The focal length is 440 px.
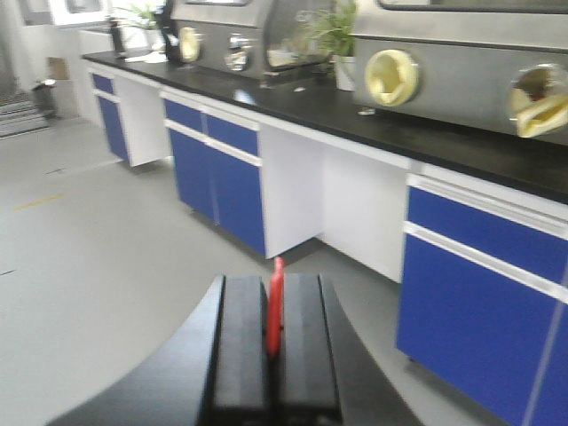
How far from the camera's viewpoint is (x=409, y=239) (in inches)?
46.53

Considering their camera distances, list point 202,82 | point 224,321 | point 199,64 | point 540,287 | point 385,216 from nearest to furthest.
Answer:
point 224,321 → point 540,287 → point 385,216 → point 202,82 → point 199,64

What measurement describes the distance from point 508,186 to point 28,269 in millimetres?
1940

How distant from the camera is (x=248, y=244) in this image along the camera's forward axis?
6.375 ft

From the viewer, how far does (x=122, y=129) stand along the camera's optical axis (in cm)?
274.7

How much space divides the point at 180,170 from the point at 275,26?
0.905m

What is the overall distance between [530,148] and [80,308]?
5.308 ft

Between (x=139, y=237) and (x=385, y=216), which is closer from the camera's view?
(x=385, y=216)

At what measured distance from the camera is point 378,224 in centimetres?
176.1

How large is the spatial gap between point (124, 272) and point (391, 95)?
136.5cm

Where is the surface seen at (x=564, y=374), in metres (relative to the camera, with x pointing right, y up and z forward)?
(0.639, -0.399, 0.970)

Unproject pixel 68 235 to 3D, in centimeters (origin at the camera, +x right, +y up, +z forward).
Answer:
(-103.9, -21.2, 222.9)

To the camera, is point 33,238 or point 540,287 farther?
point 33,238

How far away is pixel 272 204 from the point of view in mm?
1756

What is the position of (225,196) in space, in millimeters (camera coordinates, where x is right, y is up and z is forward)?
(-217, -13, 1962)

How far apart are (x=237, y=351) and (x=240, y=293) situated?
0.072 feet

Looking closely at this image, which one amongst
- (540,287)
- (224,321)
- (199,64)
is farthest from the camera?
(199,64)

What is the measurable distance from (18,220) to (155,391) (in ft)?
8.891

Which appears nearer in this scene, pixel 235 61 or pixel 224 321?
pixel 224 321

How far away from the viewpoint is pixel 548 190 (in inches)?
33.61

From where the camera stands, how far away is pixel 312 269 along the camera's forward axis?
1.882 m

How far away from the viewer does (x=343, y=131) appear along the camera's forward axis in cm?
123.0

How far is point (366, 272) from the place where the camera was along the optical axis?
72.72 inches
